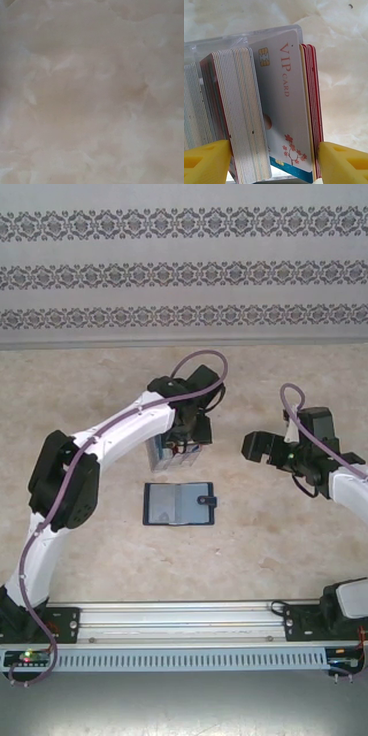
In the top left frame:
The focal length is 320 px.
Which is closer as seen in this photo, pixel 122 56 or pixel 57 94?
pixel 122 56

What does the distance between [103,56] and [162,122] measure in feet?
0.197

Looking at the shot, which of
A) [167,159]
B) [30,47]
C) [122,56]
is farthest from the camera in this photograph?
[30,47]

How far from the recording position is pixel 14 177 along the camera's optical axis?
0.759 feet

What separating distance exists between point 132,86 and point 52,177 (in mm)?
81

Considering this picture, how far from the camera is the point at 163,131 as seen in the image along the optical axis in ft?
0.598

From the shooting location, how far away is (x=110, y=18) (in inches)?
8.45

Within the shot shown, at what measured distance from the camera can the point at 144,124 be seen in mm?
189

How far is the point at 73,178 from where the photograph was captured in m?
0.207

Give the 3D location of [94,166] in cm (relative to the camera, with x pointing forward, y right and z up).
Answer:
(20.1, 0.2, -4.7)

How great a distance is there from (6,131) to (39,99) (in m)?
0.038

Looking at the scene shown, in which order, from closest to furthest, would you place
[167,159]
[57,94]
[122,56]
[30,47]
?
[167,159], [122,56], [57,94], [30,47]

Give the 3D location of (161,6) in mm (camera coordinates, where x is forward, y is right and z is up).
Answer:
(197, 43, 54)

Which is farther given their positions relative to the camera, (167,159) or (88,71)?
(88,71)

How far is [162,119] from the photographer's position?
0.603 feet

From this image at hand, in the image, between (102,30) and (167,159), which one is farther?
(102,30)

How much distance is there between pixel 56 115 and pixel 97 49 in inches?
2.09

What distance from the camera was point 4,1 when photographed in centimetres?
27.1

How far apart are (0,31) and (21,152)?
0.102m

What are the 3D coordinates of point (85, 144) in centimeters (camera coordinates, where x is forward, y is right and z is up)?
(20.7, -0.4, -3.4)

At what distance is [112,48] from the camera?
21.0 centimetres

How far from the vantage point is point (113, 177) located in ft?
0.633

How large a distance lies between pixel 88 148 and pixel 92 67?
5.4 cm
